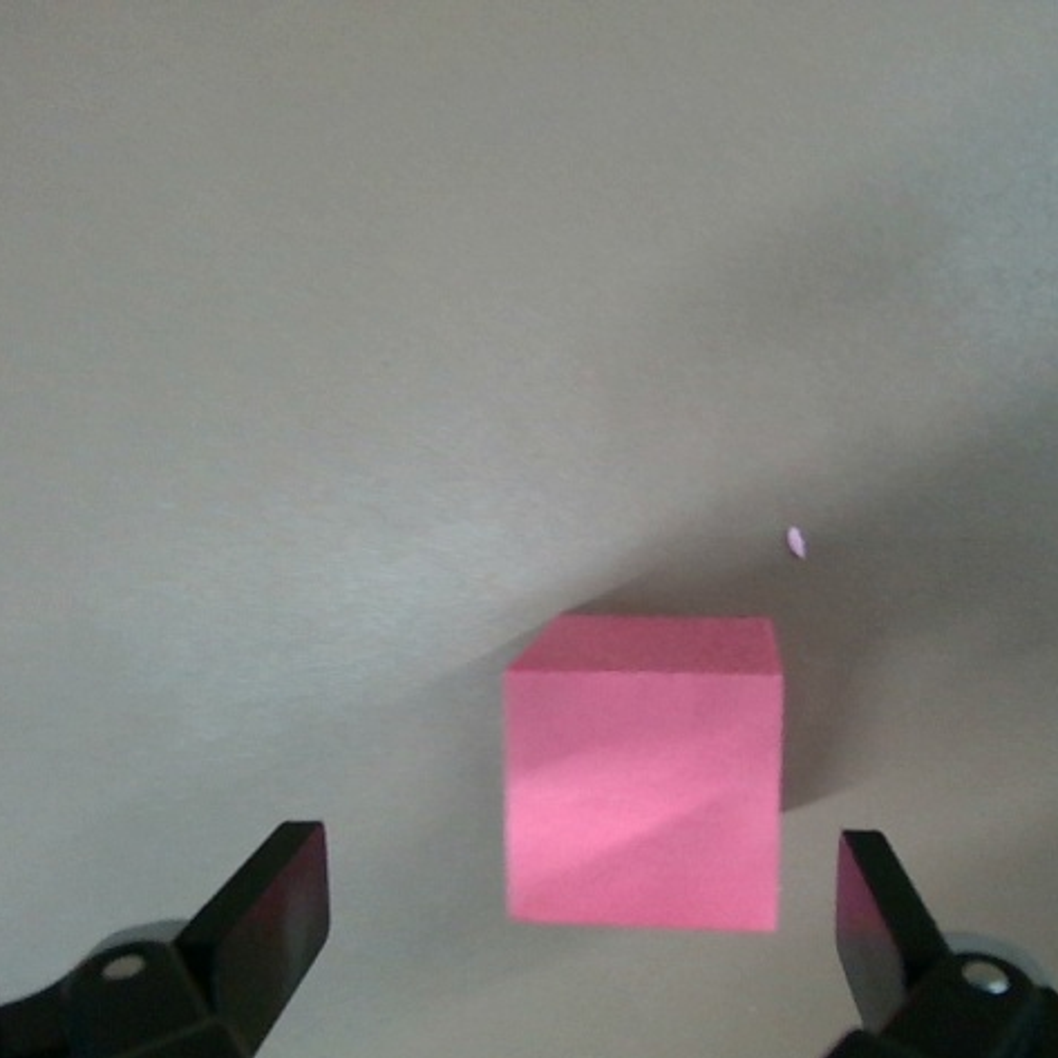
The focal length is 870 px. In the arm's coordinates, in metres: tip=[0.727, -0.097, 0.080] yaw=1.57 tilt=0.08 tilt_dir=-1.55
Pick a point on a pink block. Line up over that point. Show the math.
Pink block: pixel (643, 721)
Spot straight below the gripper: (600, 819)
Offset right in the picture: about 0.010 m
Offset up in the picture: about 0.022 m
Picture right, in the arm's axes = (cos(yaw), sin(yaw)) = (cos(1.57), sin(1.57)) = (0.001, 1.000)
Picture up, in the arm's axes = (-sin(yaw), cos(yaw)) = (-1.000, 0.001)
Move = offset right * picture right + offset up * picture up = 0.010 * (0.001, 1.000) + 0.022 * (-1.000, 0.001) = (-0.022, 0.010) m
Target = tip + move = (0.727, -0.097) + (-0.022, 0.010) = (0.705, -0.087) m
Distance to move = sqrt((-0.022)^2 + 0.010^2) = 0.024 m
Lined up already (within 0.02 m)? 0.024 >= 0.02, so no
